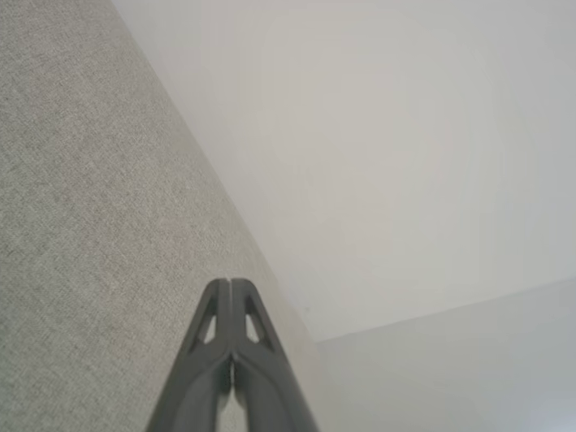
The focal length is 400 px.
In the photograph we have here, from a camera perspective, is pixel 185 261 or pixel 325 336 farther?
pixel 325 336

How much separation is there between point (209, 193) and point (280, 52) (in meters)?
0.25

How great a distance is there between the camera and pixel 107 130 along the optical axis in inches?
10.94

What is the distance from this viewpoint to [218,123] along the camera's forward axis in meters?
0.61

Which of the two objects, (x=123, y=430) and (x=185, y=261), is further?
(x=185, y=261)

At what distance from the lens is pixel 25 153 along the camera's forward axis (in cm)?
19.2

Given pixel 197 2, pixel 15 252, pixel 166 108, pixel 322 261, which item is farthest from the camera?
pixel 322 261

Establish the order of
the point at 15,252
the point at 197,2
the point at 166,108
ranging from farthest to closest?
the point at 197,2 → the point at 166,108 → the point at 15,252

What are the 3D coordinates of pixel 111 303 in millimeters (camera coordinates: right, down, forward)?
(-97, 48, 206)

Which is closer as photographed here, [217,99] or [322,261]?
[217,99]

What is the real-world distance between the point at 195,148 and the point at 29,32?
220 millimetres

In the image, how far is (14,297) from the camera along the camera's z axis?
6.08 inches

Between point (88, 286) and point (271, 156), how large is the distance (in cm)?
46.5

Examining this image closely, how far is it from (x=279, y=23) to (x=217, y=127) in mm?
164

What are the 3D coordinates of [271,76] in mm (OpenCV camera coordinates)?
(-24, -193, 576)

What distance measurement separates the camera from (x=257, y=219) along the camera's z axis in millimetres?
688

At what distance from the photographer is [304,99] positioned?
0.59 meters

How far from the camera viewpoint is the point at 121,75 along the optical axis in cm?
34.3

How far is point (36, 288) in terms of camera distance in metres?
0.17

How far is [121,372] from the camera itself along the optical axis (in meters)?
0.19

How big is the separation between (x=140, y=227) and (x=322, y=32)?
1.320ft

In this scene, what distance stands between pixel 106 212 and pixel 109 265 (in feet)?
0.12

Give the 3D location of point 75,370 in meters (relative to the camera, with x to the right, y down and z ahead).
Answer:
(-0.098, 0.072, 0.169)
